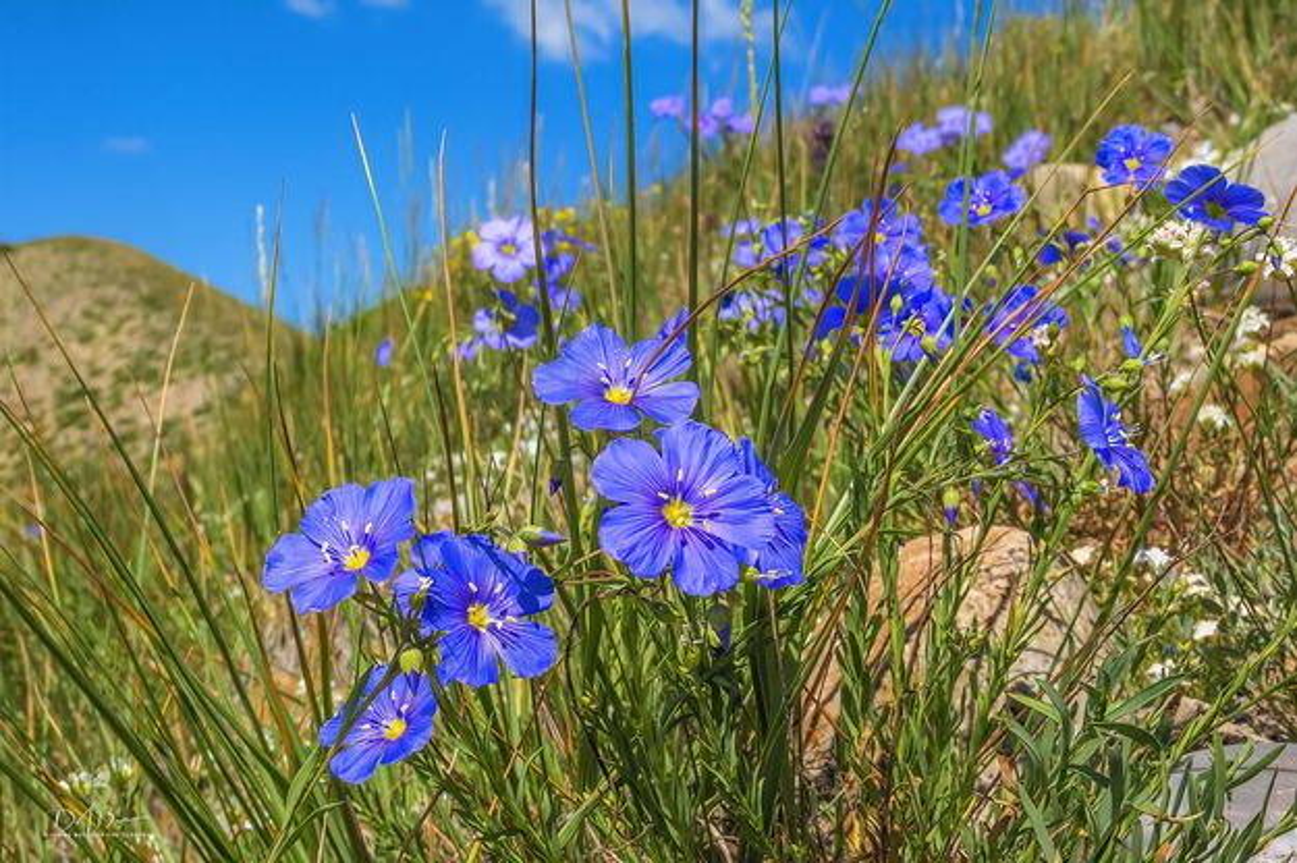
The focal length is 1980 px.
Question: how wide would u say the blue flax flower at (683, 507) is
Answer in a sentence.
Answer: Side to side, the width of the blue flax flower at (683, 507) is about 3.4 centimeters.

Question: What depth would a depth sensor at the camera report for the blue flax flower at (683, 507)? Answer in a sentence.
Answer: The camera's distance to the blue flax flower at (683, 507) comes out to 36.0 centimeters.

